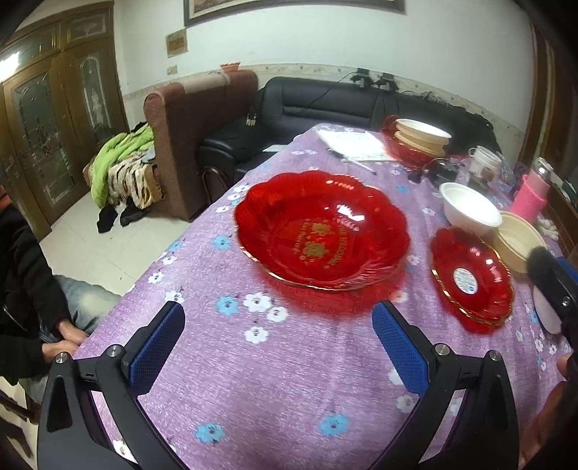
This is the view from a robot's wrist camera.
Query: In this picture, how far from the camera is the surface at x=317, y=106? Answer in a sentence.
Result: The depth is 1.268 m.
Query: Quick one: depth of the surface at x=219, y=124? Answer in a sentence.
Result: It's about 1.298 m away.
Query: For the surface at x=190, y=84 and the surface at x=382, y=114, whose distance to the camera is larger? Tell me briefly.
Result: Probably the surface at x=382, y=114.
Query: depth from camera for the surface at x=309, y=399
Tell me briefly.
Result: Around 0.141 m.
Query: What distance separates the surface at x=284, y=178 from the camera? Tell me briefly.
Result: Depth: 0.297 m.
